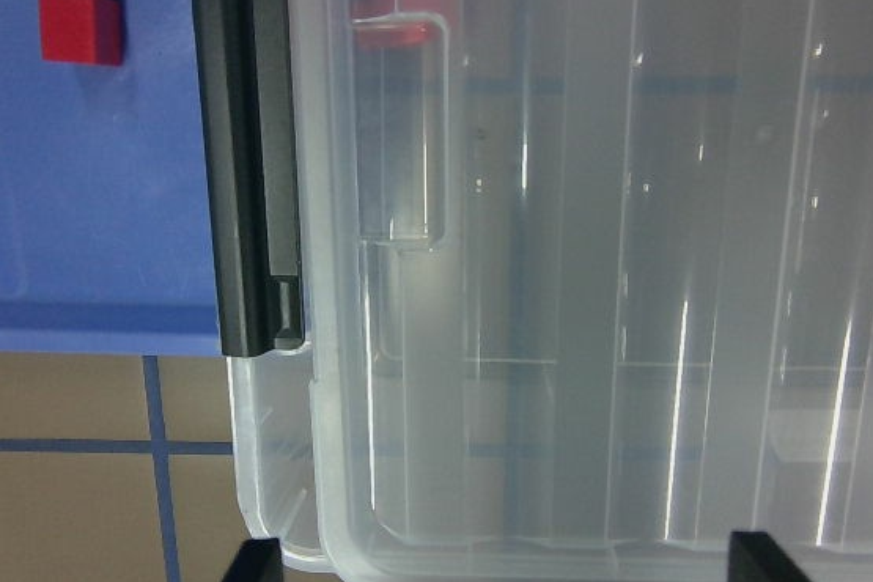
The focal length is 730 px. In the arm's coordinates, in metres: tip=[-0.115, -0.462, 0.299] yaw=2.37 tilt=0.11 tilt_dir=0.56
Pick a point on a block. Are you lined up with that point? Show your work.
Block: pixel (81, 16)
Spot straight below the gripper: (480, 274)
Offset right in the picture: about -0.216 m
Offset up in the picture: about 0.154 m
Picture right, in the arm's axes = (cos(yaw), sin(yaw)) = (cos(2.37), sin(2.37)) = (-0.717, 0.697)
Picture up, in the arm's axes = (-sin(yaw), cos(yaw)) = (-0.697, -0.717)
Move = offset right * picture right + offset up * picture up = -0.216 * (-0.717, 0.697) + 0.154 * (-0.697, -0.717) = (0.048, -0.261) m
Target = tip + move = (-0.115, -0.462) + (0.048, -0.261) = (-0.067, -0.723) m
Length of the move = sqrt(0.048^2 + (-0.261)^2) = 0.265 m
Lined up (within 0.02 m)? 0.265 >= 0.02, so no
